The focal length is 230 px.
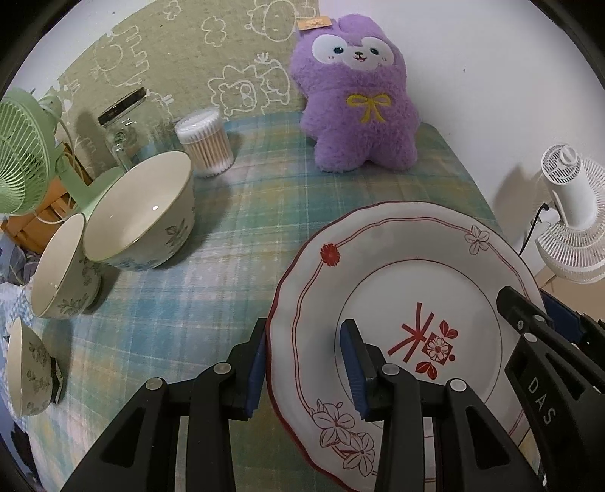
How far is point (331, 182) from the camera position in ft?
0.741

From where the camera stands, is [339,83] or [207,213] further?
[207,213]

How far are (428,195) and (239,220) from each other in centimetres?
19.2

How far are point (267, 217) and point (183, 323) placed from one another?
119 millimetres

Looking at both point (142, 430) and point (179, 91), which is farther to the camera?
point (179, 91)

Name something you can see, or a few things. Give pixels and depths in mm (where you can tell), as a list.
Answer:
- purple plush toy (359, 94): 175 mm
- largest bowl (144, 220): 193 mm
- small bowl (30, 371)
- black lid (122, 106)

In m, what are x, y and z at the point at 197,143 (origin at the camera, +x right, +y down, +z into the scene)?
(-0.119, -0.134, 0.213)

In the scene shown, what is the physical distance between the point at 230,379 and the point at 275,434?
0.278ft

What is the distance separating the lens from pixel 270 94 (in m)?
0.281

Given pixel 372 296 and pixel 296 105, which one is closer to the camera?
pixel 372 296

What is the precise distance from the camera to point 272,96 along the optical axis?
28.4cm

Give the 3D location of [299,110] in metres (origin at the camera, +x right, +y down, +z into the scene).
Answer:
(-0.009, -0.240, 0.306)

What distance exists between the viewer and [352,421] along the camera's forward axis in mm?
91

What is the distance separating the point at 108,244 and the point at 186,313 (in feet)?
0.343

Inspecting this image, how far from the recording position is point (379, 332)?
12.5 cm

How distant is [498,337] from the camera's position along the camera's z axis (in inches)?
4.21

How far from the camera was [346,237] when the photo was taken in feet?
0.433

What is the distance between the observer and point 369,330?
0.413ft
